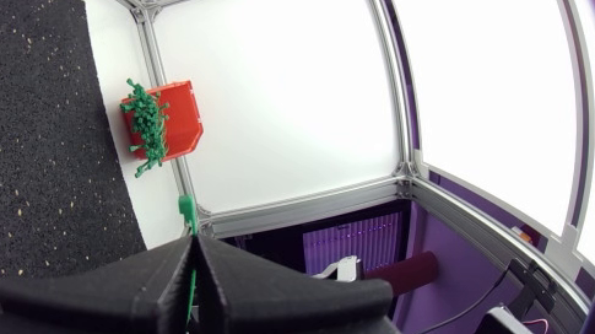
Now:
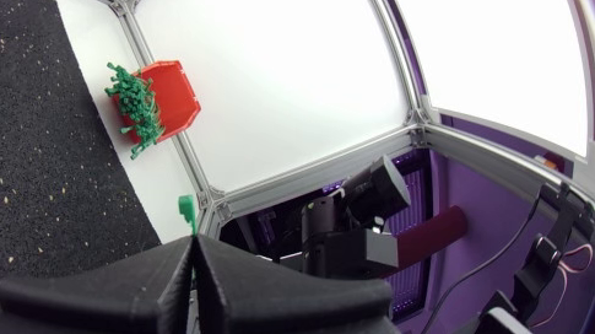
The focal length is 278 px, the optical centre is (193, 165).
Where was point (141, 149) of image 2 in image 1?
[146, 168]
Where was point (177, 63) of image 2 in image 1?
[188, 83]
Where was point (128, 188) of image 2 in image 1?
[127, 204]
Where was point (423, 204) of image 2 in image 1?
[398, 245]
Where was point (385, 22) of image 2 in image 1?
[393, 70]
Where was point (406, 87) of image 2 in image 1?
[401, 140]
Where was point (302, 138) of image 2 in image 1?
[294, 173]
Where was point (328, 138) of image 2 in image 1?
[318, 176]
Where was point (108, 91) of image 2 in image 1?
[123, 107]
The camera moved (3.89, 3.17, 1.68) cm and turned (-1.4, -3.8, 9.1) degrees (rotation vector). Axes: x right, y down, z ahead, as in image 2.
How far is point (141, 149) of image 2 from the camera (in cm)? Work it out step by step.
Same point in image 1: (146, 168)
Lens distortion: small
Corrected for the turn = (146, 168) rotated by (1.4, 3.8, -9.1) degrees = (165, 167)
Disparity in x = 165 − 141 = 24 px
Pixels from centre = 165 − 193 = -28 px
Depth = (focal length × move right − pixels from centre × move ahead) ÷ disparity = (278 × 3.89 − (-28) × 1.68) ÷ 24 = (1081.42 − (-47.04)) ÷ 24 = 1128.46 ÷ 24 = 47.0 cm
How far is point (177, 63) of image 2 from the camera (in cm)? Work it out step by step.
Same point in image 1: (188, 83)
Lens distortion: small
Corrected for the turn = (188, 83) rotated by (1.4, 3.8, -9.1) degrees = (193, 76)
Disparity in x = 193 − 177 = 16 px
Pixels from centre = 193 − 193 = 0 px
Depth = (focal length × move right − pixels from centre × move ahead) ÷ disparity = (278 × 3.89 − 0 × 1.68) ÷ 16 = (1081.42 − 0) ÷ 16 = 1081.42 ÷ 16 = 67.6 cm
